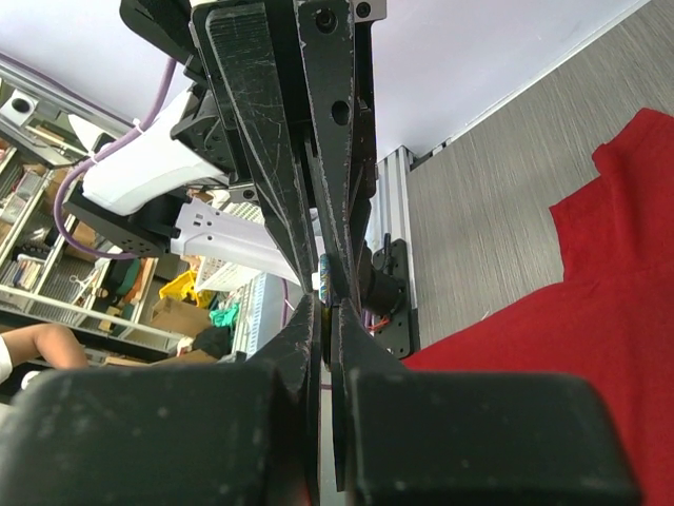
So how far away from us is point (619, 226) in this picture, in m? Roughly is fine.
0.41 m, roughly.
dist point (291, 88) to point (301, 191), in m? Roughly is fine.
That's roughly 0.04 m.
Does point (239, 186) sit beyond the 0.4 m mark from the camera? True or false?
false
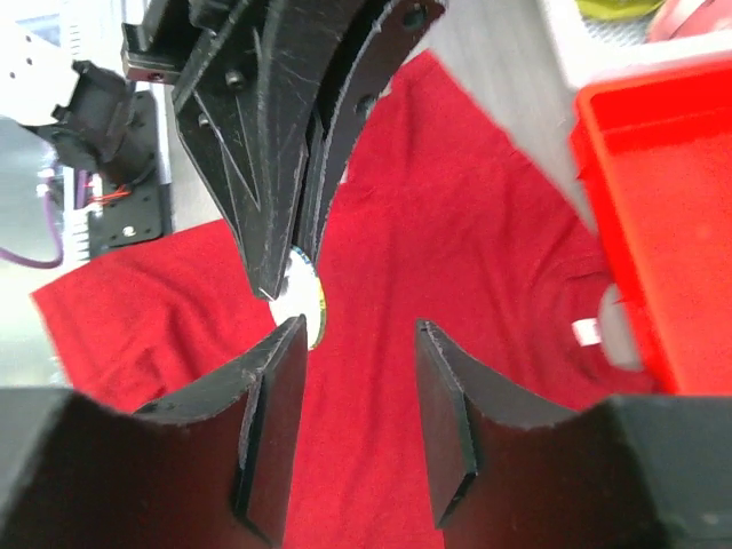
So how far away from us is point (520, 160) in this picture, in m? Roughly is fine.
0.51 m, roughly.
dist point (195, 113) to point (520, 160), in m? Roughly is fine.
That's roughly 0.42 m.
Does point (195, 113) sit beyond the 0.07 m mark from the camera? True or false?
true
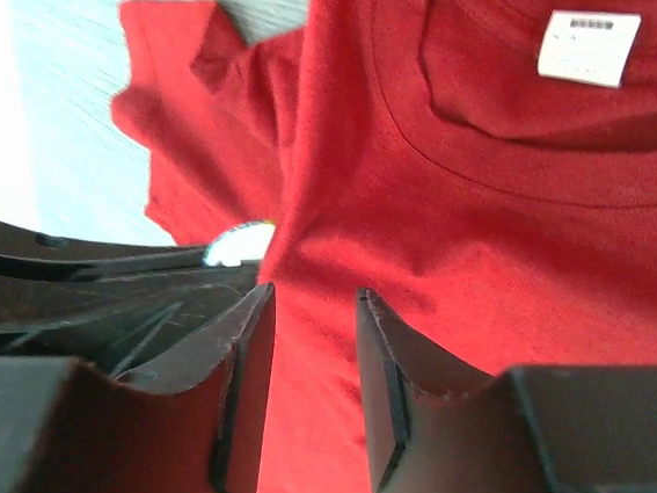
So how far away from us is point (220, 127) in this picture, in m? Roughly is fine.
0.28 m, roughly.
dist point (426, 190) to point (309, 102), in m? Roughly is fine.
That's roughly 0.06 m.
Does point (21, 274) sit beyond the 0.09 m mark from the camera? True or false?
true
